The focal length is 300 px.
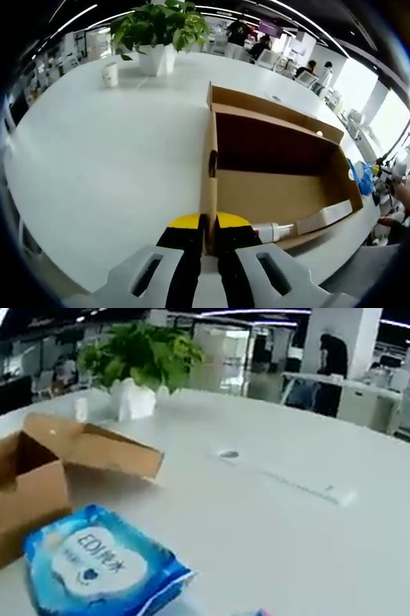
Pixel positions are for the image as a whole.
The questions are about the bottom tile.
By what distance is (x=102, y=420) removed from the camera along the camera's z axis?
925 mm

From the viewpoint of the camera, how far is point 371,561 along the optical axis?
0.28m

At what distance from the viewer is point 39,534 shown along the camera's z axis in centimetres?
27.6

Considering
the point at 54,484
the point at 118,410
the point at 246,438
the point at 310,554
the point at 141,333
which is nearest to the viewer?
the point at 310,554

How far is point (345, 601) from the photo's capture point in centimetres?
23.2

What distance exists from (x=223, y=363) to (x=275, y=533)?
6003mm

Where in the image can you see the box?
(26, 479)

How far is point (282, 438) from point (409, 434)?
100.63 inches

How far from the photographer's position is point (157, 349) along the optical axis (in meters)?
0.79

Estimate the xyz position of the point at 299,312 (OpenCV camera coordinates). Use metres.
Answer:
(1.675, -3.231, 5.662)

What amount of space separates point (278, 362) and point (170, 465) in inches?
232.98

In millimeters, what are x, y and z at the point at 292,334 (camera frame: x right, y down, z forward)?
(1587, -2734, 5802)

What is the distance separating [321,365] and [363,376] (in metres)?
0.81

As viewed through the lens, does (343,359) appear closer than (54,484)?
No

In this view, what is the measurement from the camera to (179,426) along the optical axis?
81.4 centimetres

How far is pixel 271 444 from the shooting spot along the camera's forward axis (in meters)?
0.67

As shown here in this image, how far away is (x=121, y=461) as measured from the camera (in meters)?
0.40

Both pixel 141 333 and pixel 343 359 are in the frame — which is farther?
pixel 343 359
